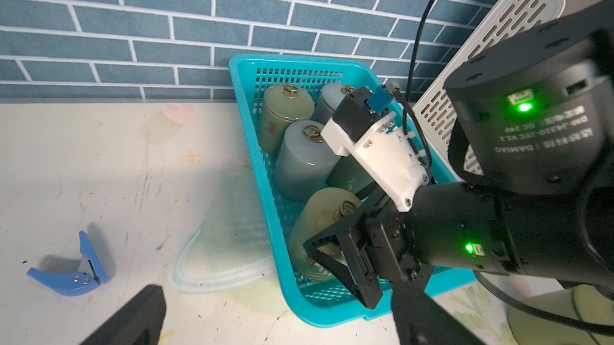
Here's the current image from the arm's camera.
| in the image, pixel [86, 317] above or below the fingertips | below |
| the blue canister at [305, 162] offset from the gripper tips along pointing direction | 0.202 m |
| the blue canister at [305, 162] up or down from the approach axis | down |
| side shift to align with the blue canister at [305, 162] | 0.035 m to the right |
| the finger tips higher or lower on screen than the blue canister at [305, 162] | lower |
